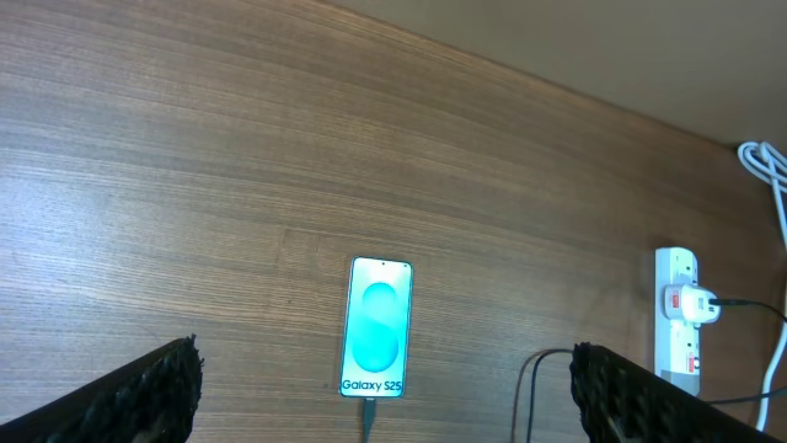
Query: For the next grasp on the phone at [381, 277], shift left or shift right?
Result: left
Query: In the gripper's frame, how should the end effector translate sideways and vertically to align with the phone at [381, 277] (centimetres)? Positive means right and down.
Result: -1.4, 17.7
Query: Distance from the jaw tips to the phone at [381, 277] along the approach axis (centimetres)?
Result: 29.9
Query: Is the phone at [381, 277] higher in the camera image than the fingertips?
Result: yes
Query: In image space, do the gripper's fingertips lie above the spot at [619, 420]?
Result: yes
